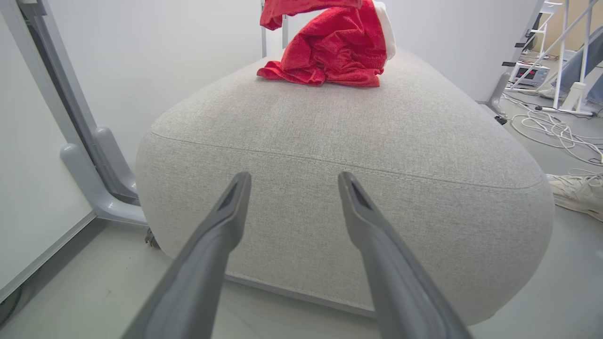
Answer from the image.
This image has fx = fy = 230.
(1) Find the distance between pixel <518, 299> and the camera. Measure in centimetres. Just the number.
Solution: 43.9
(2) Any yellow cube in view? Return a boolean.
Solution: False
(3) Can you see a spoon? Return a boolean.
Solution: False
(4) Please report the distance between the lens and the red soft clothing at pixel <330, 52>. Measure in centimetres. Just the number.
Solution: 35.4
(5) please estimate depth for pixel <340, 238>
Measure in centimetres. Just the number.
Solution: 26.2
